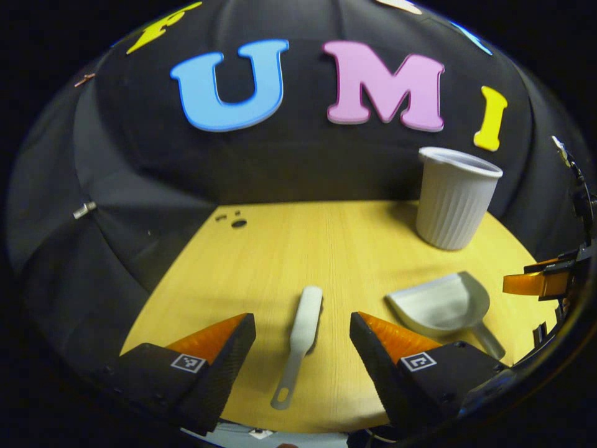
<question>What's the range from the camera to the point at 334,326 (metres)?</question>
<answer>0.305 metres</answer>
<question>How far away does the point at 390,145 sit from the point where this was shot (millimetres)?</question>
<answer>523 millimetres</answer>
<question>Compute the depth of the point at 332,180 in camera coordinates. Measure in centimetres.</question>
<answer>63.4 centimetres</answer>
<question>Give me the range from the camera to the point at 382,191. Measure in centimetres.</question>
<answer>64.3 centimetres</answer>
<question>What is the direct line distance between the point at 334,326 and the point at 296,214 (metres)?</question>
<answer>0.455 metres</answer>
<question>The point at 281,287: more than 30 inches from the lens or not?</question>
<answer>Nope</answer>
